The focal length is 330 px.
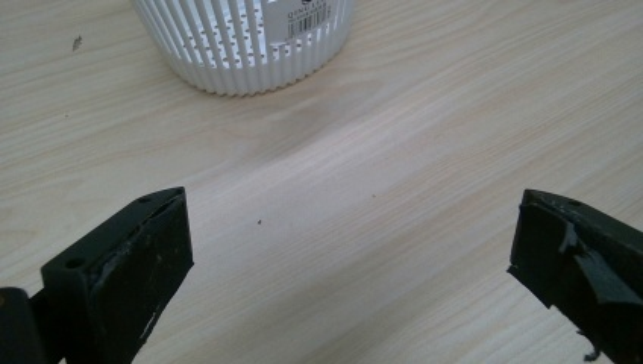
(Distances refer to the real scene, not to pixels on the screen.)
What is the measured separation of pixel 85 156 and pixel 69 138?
0.066 ft

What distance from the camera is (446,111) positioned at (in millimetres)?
238

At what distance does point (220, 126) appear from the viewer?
22.5 centimetres

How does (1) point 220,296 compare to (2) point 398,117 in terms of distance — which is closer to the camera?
(1) point 220,296

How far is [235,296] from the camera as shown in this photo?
0.18 m

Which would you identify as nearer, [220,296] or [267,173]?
[220,296]

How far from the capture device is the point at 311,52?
0.723 feet

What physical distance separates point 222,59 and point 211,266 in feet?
0.40

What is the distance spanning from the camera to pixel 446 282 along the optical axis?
184mm

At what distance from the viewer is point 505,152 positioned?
0.22 m

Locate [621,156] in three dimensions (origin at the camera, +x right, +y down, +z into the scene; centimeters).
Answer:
(20.7, -1.7, 22.6)

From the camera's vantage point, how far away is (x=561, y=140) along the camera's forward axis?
230 millimetres

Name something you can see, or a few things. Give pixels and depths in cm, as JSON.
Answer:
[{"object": "white basket", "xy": [243, 44], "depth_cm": 19.1}]

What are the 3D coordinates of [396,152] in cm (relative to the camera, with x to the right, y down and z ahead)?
(5.0, -2.0, 22.1)

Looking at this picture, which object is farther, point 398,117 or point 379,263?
point 398,117

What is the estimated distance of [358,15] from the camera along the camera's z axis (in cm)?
28.0

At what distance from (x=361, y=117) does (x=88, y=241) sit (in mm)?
193

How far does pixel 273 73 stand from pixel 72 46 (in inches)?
6.61
